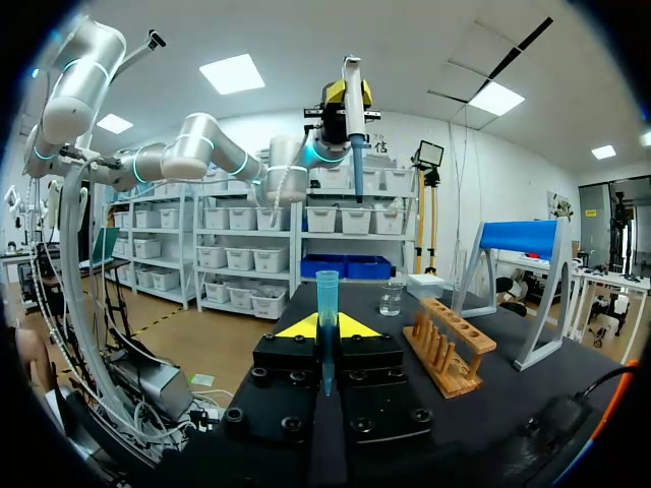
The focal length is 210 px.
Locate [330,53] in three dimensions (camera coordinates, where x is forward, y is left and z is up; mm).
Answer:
(1456, -1, 1717)

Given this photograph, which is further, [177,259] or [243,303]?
[177,259]

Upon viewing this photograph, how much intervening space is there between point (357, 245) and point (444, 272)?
3.986 feet

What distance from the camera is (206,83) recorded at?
1716mm

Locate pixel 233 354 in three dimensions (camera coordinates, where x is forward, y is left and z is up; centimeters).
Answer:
(139.2, 76.3, -92.5)

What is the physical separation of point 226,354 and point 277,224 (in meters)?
1.305

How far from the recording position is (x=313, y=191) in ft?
6.564

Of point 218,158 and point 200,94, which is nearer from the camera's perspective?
point 218,158

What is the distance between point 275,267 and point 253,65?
210.0 centimetres

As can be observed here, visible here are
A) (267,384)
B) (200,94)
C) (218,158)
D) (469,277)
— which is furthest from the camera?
(200,94)

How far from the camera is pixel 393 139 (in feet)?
8.230

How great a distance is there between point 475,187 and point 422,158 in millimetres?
1440

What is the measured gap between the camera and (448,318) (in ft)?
1.036

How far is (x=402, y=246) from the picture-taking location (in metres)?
2.440

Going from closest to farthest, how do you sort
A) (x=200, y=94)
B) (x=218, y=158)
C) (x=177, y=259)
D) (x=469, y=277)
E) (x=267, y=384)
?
(x=267, y=384) < (x=469, y=277) < (x=218, y=158) < (x=200, y=94) < (x=177, y=259)

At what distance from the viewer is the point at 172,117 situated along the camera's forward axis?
88.00 inches

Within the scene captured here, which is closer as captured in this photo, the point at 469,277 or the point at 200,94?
the point at 469,277

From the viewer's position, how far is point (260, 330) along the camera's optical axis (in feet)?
6.090

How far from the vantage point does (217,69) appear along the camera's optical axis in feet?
4.824

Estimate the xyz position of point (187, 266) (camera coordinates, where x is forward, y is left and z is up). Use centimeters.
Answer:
(225.6, 178.7, -37.1)

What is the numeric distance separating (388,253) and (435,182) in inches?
40.20

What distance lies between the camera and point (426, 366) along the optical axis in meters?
0.291

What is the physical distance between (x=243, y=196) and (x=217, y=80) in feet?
4.789
